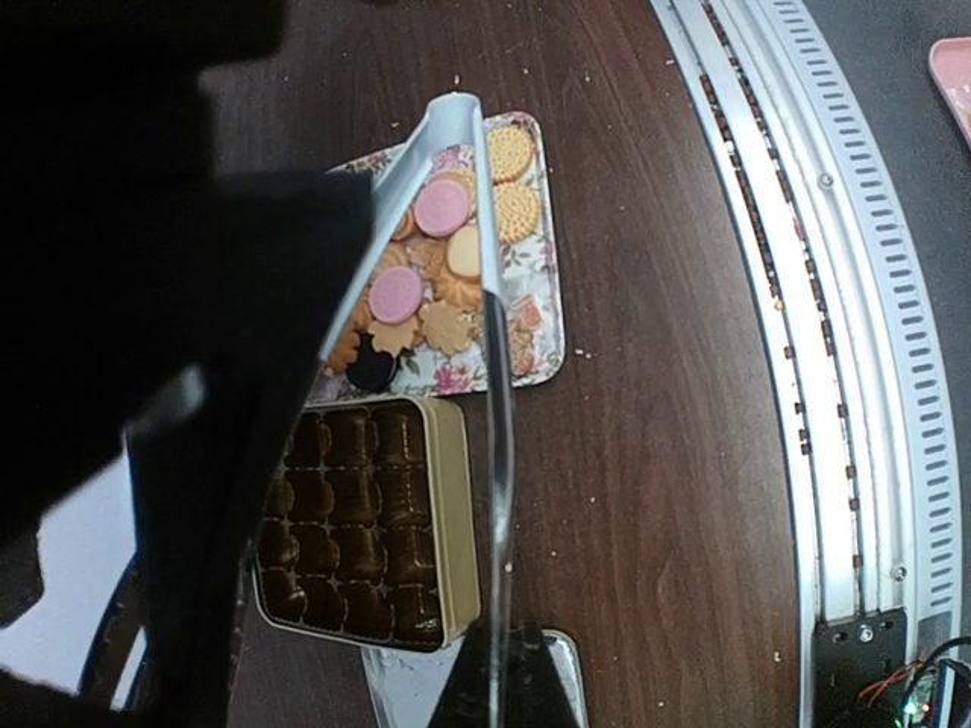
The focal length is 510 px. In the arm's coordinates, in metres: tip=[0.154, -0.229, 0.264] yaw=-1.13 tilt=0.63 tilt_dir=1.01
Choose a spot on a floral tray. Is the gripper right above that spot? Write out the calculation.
Floral tray: at (430, 372)
Spot straight below the gripper: (641, 493)
Error right in the picture ≈ -0.154 m
Error up in the picture ≈ 0.086 m
Picture right, in the arm's axes = (cos(yaw), sin(yaw)) = (cos(-1.13), sin(-1.13)) = (0.427, -0.904)
Picture up, in the arm's axes = (-sin(yaw), cos(yaw)) = (0.904, 0.427)
Move = error right · picture right + error up · picture up = -0.154 · (0.427, -0.904) + 0.086 · (0.904, 0.427) = (0.012, 0.176) m
New position = tip + move = (0.154, -0.229) + (0.012, 0.176) = (0.166, -0.053) m
Length of the move = √(0.012² + 0.176²) = 0.176 m
Lined up (within 0.02 m)? 0.176 ≥ 0.02, so no
